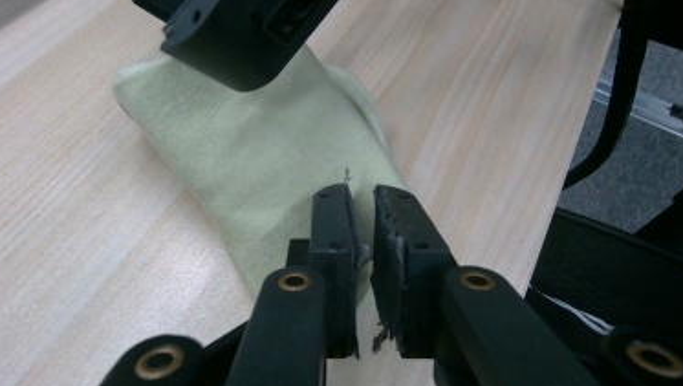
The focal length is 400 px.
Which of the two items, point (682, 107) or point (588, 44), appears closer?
point (588, 44)

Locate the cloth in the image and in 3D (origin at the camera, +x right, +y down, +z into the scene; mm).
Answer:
(255, 154), at (-25, -11, 115)

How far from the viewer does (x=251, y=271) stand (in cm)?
10.7

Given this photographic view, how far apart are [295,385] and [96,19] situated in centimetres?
17.5

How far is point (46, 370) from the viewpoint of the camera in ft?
0.337

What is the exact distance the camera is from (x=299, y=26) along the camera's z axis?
8.6cm

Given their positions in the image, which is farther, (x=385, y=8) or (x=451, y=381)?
(x=385, y=8)

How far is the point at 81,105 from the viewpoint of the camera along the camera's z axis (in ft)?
0.458

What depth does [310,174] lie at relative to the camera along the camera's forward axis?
4.27 inches

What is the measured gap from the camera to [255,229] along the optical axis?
0.106 meters

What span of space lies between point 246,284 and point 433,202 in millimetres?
68

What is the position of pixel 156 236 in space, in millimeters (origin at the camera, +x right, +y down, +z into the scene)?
(-58, 14, 122)

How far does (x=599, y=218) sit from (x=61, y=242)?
1033 millimetres

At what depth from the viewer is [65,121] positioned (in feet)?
0.446

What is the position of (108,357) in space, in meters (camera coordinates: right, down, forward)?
(-0.063, 0.045, 0.106)

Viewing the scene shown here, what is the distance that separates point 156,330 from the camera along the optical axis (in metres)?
0.110

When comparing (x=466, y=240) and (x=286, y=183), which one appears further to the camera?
(x=466, y=240)

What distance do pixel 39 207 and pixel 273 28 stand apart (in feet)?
0.318
